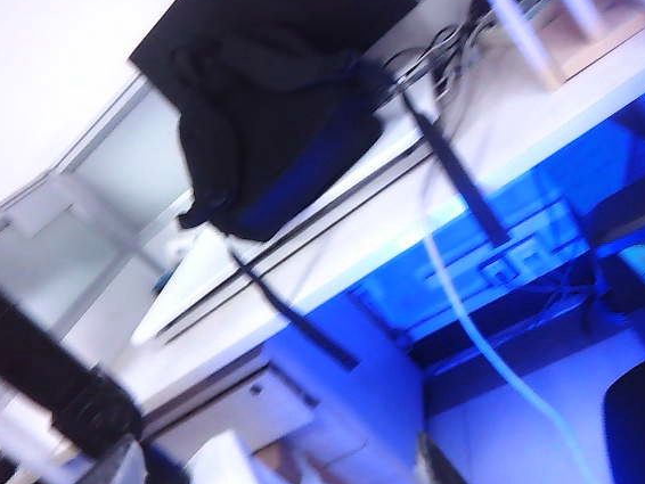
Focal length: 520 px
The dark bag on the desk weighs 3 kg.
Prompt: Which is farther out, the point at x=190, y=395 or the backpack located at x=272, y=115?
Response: I'd go with the point at x=190, y=395.

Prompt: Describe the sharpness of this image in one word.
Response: Blurry

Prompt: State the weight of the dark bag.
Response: The dark bag weighs 3 kg.

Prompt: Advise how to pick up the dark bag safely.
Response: Grip it firmly by its top and keep the dangling straps from snagging on the nearby cables.

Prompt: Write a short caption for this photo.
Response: Dark bag on a cluttered white desk

